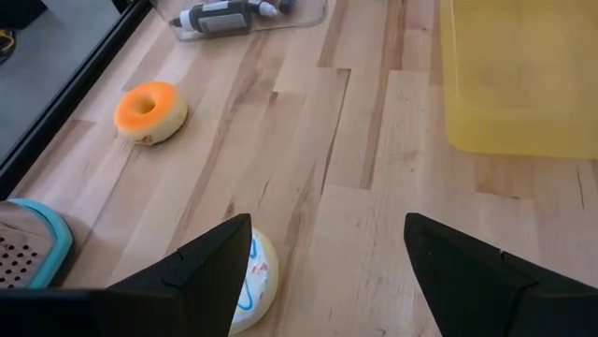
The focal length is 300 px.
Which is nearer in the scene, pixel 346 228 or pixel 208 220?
pixel 346 228

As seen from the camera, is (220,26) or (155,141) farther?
(220,26)

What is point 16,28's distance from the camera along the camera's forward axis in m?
2.51

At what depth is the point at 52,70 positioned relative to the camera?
7.066 feet

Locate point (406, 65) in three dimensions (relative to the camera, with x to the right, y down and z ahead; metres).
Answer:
(0.121, -0.121, 0.346)

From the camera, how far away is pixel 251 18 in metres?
0.42

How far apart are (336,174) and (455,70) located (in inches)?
5.24

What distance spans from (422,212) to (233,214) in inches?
6.75

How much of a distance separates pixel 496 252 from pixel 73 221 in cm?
37.8

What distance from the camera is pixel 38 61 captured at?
2.25m

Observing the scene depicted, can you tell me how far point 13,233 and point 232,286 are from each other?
0.28 metres

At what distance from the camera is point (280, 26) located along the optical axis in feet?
1.37

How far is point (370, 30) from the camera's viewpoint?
388 mm

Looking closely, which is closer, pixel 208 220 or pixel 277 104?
pixel 208 220

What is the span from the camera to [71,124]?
39.4 cm

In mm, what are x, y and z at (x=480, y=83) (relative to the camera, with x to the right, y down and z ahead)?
(188, -92, 316)

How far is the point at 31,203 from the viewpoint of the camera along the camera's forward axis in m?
0.30
